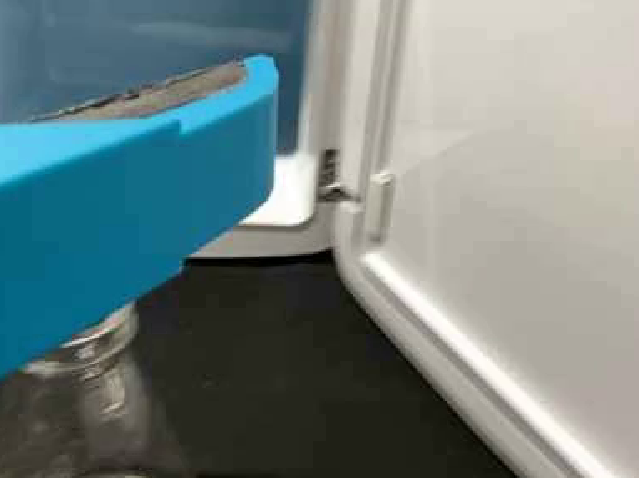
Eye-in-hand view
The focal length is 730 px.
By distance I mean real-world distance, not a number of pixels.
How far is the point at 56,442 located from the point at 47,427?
about 0.005 m
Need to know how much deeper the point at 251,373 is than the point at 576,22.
about 0.118 m
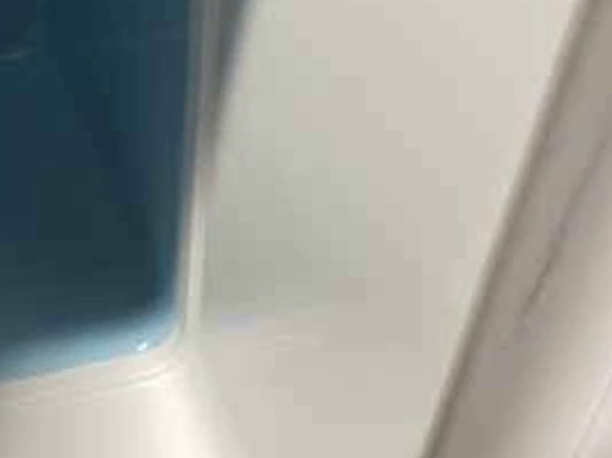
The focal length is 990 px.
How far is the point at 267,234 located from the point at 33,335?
about 0.063 m
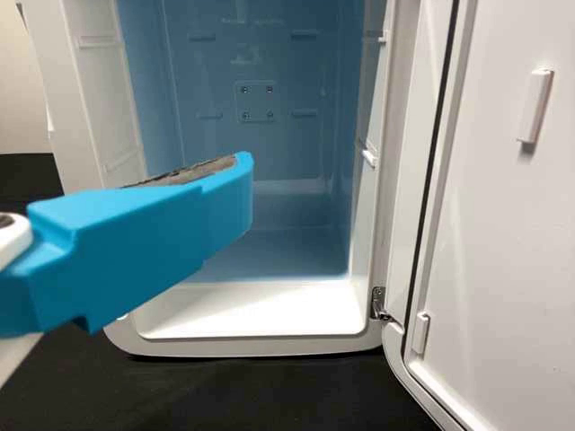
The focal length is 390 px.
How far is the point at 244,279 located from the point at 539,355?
about 0.282 m
